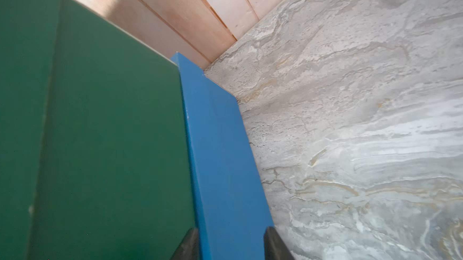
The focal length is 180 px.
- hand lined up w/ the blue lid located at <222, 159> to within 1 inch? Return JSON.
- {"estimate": true}
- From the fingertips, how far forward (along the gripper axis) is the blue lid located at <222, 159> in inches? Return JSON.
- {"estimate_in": 3.4}
